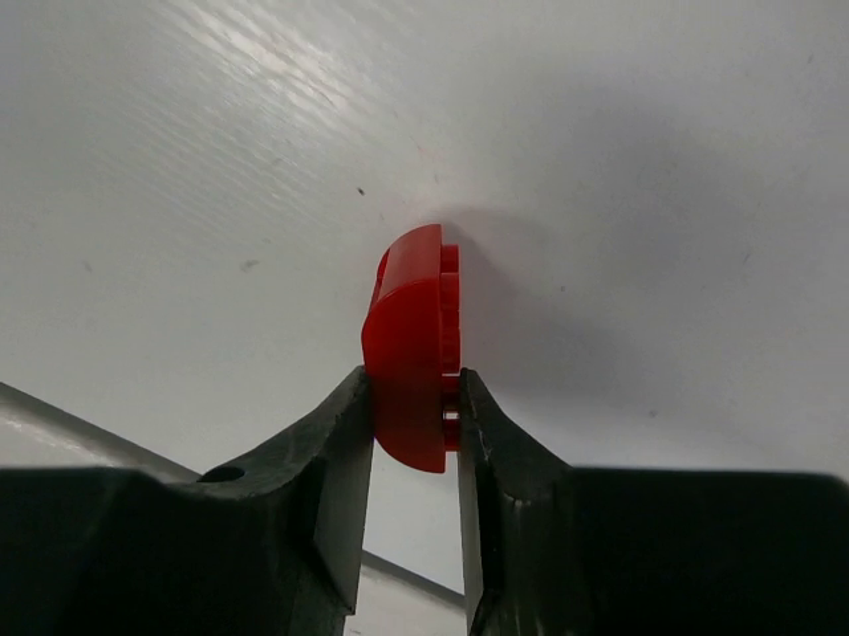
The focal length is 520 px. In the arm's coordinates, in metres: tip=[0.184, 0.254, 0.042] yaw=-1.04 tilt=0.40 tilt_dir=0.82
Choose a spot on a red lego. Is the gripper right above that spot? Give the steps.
Red lego: at (409, 347)
Going straight down, the gripper lands at: (416, 379)
Error right in the image: about 0.001 m
Error up in the image: about 0.019 m
Image right, in the arm's axes = (cos(yaw), sin(yaw)) = (cos(-1.04), sin(-1.04)) = (0.506, -0.862)
Image up, in the arm's axes = (-sin(yaw), cos(yaw)) = (0.862, 0.506)
Move = error right * image right + error up * image up = 0.001 * (0.506, -0.862) + 0.019 * (0.862, 0.506) = (0.017, 0.009) m
New position = tip + move = (0.184, 0.254) + (0.017, 0.009) = (0.201, 0.263) m
Distance to move = sqrt(0.017^2 + 0.009^2) = 0.019 m
Lined up (within 0.02 m)? 0.019 < 0.02, so yes
